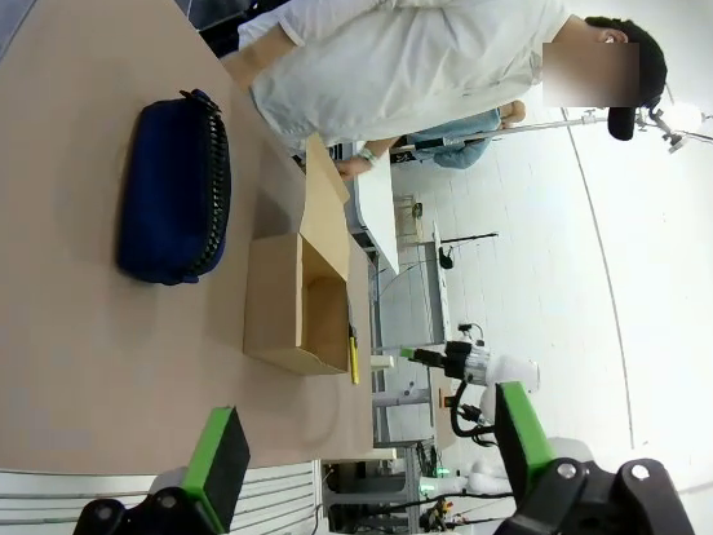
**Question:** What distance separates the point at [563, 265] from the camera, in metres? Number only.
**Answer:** 4.110

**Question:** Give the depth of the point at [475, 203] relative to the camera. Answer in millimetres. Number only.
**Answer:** 4564

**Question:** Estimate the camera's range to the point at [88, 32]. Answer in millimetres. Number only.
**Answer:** 396

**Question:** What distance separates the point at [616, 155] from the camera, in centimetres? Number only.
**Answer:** 417.7

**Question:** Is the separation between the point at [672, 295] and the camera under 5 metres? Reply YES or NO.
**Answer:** YES

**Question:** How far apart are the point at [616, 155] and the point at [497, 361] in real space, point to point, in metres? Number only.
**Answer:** 4.101

